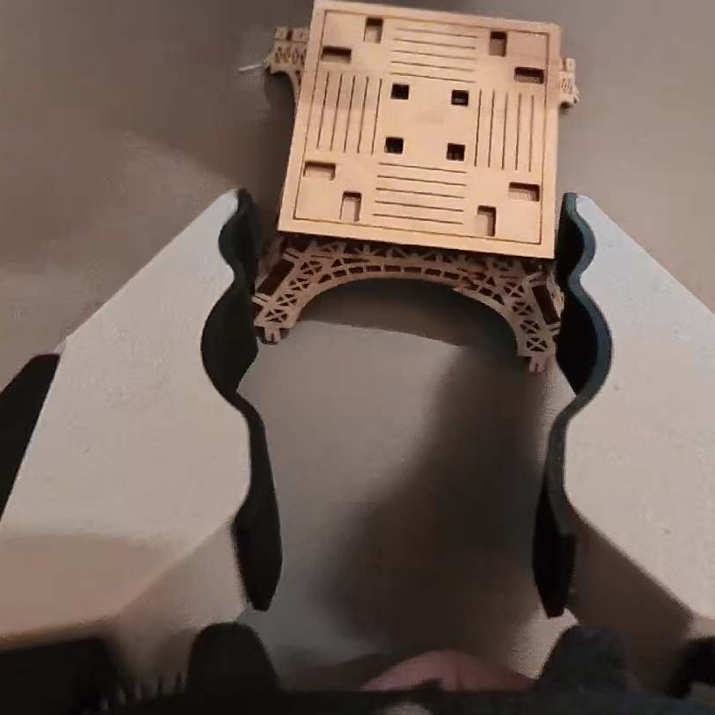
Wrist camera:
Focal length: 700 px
> Let me check the distance from the wooden model near x=422, y=138 to the spot at x=32, y=351.
~3.5 inches
> Give the 3D distance separating the spot at x=289, y=78 and the spot at x=515, y=520.
~4.3 inches
> From the camera's point of view, which is nearer: the spot at x=175, y=223 or the wooden model near x=422, y=138?
the wooden model near x=422, y=138
> Which is closest to the camera between the spot at x=642, y=371 and the spot at x=289, y=78?
the spot at x=642, y=371
